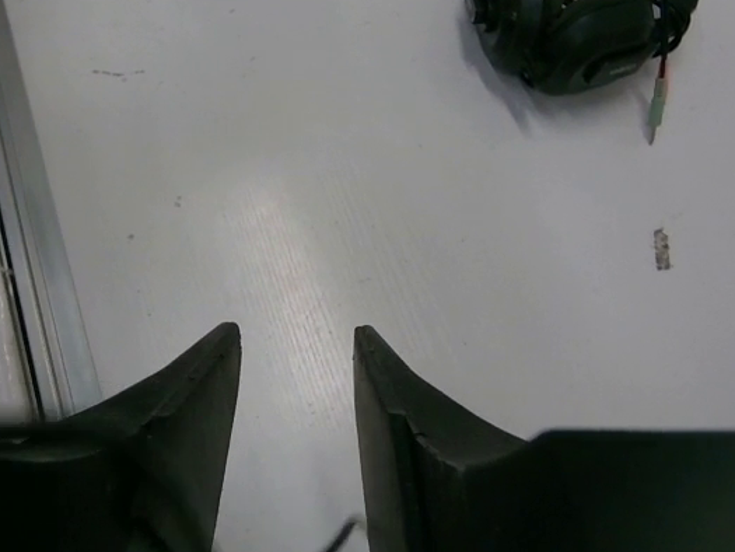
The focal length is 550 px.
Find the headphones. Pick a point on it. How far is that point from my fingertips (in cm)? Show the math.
Where the fingertips would meet: pixel (294, 337), depth ≈ 14.9 cm
Headphones: pixel (566, 45), depth ≈ 36.2 cm
Ahead = object depth - fingertip depth = 36.2 - 14.9 = 21.3 cm
Right of the fingertips ≈ 17.2 cm
Down from the fingertips ≈ -16.6 cm
Total distance = sqrt(ahead^2 + right^2 + down^2) = sqrt(21.3^2 + 17.2^2 + (-16.6)^2) = 32.0 cm
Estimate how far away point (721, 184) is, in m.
0.394
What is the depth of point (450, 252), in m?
0.375
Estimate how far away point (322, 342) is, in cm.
35.4
